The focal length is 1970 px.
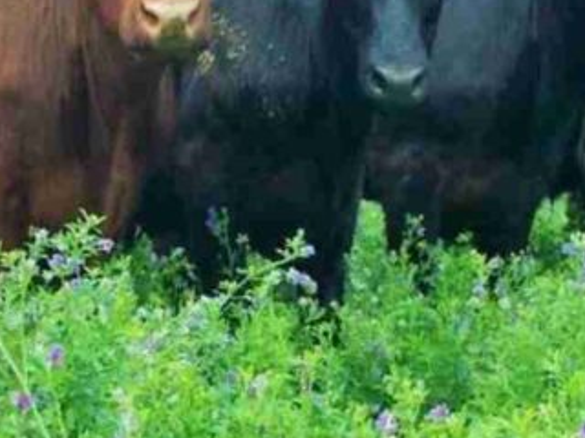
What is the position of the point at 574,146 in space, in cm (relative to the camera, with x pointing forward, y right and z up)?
(1131, 162, 42)

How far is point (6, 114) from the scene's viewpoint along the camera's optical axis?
678 cm

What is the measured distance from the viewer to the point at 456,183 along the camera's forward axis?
942cm

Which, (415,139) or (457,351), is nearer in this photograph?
(457,351)

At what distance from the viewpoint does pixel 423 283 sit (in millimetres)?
8857

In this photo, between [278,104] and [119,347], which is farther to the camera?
[278,104]

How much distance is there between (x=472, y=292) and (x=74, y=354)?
337 cm

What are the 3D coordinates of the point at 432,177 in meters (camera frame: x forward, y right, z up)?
(9.42, 0.67, 0.20)

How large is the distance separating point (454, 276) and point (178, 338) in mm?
2945

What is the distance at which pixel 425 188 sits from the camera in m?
9.43

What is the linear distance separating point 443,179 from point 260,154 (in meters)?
1.47

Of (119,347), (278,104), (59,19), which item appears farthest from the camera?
(278,104)

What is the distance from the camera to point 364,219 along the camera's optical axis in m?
15.2

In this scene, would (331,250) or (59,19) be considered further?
(331,250)

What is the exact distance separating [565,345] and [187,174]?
92.1 inches

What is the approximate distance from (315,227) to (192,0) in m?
2.05

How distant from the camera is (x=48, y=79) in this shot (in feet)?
22.4

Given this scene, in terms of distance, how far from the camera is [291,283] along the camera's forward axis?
8142mm

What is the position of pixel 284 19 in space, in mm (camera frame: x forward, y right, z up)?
(8418, -35, 856)

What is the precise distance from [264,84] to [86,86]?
1456 millimetres

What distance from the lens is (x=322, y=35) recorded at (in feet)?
27.1

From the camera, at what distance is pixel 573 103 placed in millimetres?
9753

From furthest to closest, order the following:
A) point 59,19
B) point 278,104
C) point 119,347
point 278,104 → point 59,19 → point 119,347
